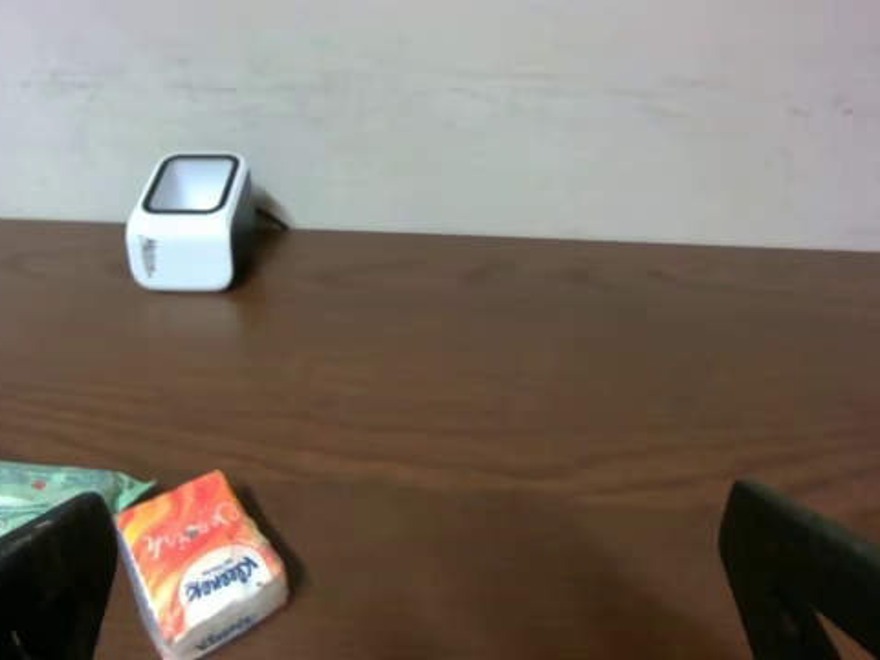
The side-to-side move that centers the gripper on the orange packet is 81 millimetres to the left.
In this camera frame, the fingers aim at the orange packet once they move down.
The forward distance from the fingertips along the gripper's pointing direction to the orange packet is 103 millimetres.
